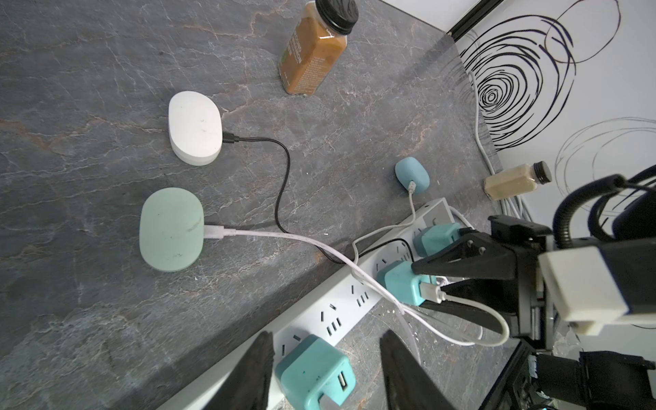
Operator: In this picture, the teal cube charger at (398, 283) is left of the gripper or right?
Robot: Right.
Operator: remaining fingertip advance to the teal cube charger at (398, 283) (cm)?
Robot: 12.1 cm.
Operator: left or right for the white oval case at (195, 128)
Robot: Left.
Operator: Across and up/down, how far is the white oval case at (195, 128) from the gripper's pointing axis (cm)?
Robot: Left by 11.0 cm; up by 5.6 cm.
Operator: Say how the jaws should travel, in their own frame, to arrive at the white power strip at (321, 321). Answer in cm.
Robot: Left by 0.4 cm; down by 9.4 cm; forward by 8.2 cm.
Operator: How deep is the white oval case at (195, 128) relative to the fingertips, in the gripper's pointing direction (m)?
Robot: 0.139 m.
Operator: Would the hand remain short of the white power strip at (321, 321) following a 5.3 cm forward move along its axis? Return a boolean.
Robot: True
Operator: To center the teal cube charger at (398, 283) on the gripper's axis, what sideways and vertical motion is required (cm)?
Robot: Right by 7.7 cm; down by 8.9 cm.
